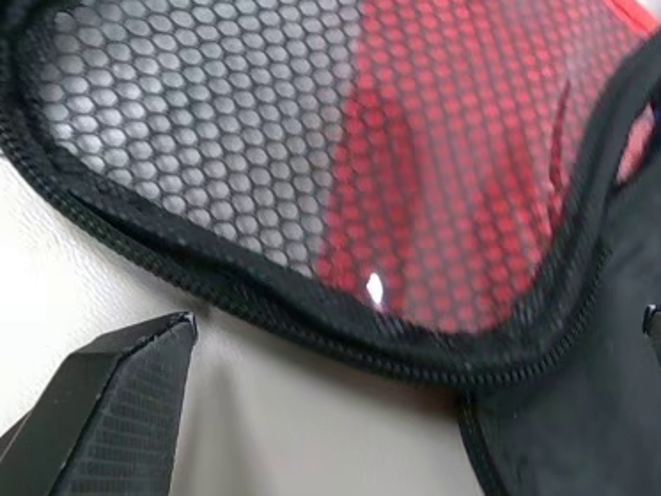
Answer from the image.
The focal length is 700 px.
what is distance of pixel (172, 75) to the camera
1: 1.7 inches 2: 4.9 inches 3: 2.4 inches 4: 3.4 inches
2
Pixel (123, 293) or pixel (589, 479), which one's closer?
1: pixel (123, 293) 2: pixel (589, 479)
1
Depth of pixel (412, 139) from the viewer?
1: 3.3 inches 2: 8.9 inches 3: 5.4 inches
3
How far is pixel (266, 69) located from pixel (589, 479)?
1: 7.6 inches 2: 2.1 inches 3: 14.3 inches 4: 4.0 inches
4
